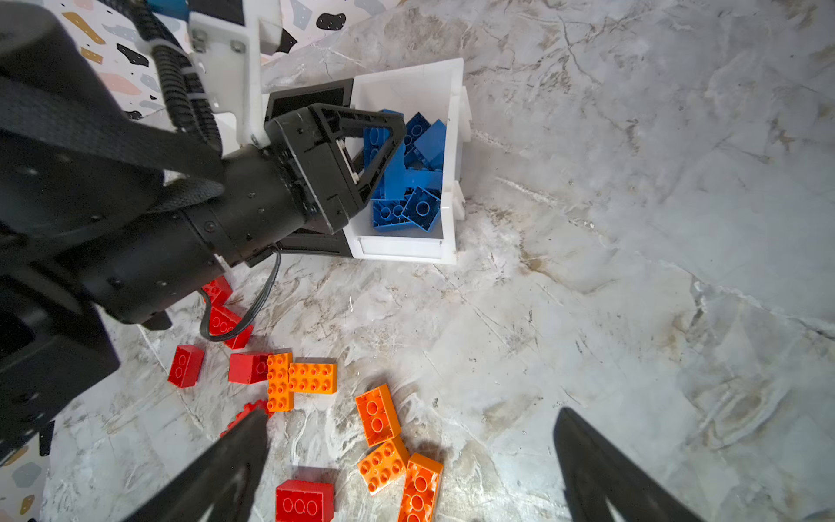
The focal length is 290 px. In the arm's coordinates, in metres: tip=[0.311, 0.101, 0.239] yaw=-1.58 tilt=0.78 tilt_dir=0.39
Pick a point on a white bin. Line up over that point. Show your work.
White bin: pixel (424, 89)
Going straight down, the gripper lands at: (489, 363)
Gap right in the picture ≈ -0.040 m
Gap up in the picture ≈ 0.263 m
Picture right, in the arm's axes = (cos(yaw), sin(yaw)) = (cos(-1.58), sin(-1.58)) = (-0.009, -1.000)
Picture up, in the arm's axes = (-sin(yaw), cos(yaw)) = (1.000, -0.009)
Move = gap right · picture right + gap up · picture up = -0.040 · (-0.009, -1.000) + 0.263 · (1.000, -0.009) = (0.263, 0.038) m
Goal = tip + move = (0.311, 0.101) + (0.263, 0.038) = (0.574, 0.139) m
Length of the move = √(0.263² + 0.038²) = 0.266 m
Lined up before the move (within 0.02 m)? 0.266 ≥ 0.02, so no
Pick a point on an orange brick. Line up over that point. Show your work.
Orange brick: pixel (381, 466)
Going straight down, the gripper lands at: (489, 363)
Gap right in the picture ≈ -0.112 m
Gap up in the picture ≈ -0.095 m
Picture right, in the arm's axes = (cos(yaw), sin(yaw)) = (cos(-1.58), sin(-1.58)) = (-0.009, -1.000)
Picture up, in the arm's axes = (-sin(yaw), cos(yaw)) = (1.000, -0.009)
Move = gap right · picture right + gap up · picture up = -0.112 · (-0.009, -1.000) + (-0.095) · (1.000, -0.009) = (-0.094, 0.113) m
Goal = tip + move = (0.311, 0.101) + (-0.094, 0.113) = (0.217, 0.214) m
Length of the move = √((-0.094)² + 0.113²) = 0.147 m
Lined up before the move (within 0.02 m)? 0.147 ≥ 0.02, so no
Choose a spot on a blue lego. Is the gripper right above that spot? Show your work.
Blue lego: pixel (422, 209)
Going straight down, the gripper lands at: (489, 363)
Gap right in the picture ≈ -0.048 m
Gap up in the picture ≈ 0.140 m
Picture right, in the arm's axes = (cos(yaw), sin(yaw)) = (cos(-1.58), sin(-1.58)) = (-0.009, -1.000)
Picture up, in the arm's axes = (-sin(yaw), cos(yaw)) = (1.000, -0.009)
Move = gap right · picture right + gap up · picture up = -0.048 · (-0.009, -1.000) + 0.140 · (1.000, -0.009) = (0.140, 0.047) m
Goal = tip + move = (0.311, 0.101) + (0.140, 0.047) = (0.451, 0.148) m
Length of the move = √(0.140² + 0.047²) = 0.148 m
Lined up (within 0.02 m)? 0.148 ≥ 0.02, so no
